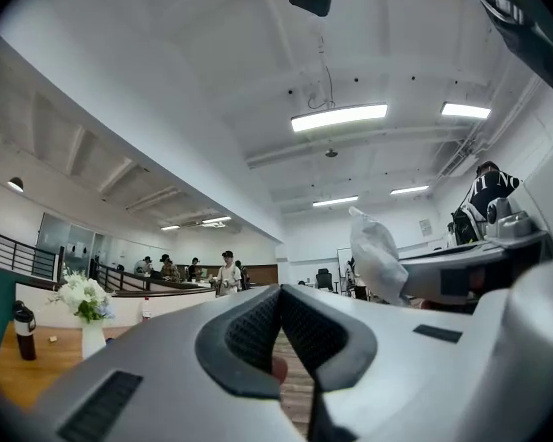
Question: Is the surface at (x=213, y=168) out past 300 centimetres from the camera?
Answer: nope

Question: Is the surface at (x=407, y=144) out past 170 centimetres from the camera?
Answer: yep

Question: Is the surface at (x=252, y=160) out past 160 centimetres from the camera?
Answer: yep

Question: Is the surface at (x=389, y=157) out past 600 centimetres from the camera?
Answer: nope

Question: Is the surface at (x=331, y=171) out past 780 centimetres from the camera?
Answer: nope

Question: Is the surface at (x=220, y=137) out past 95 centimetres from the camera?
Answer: yep

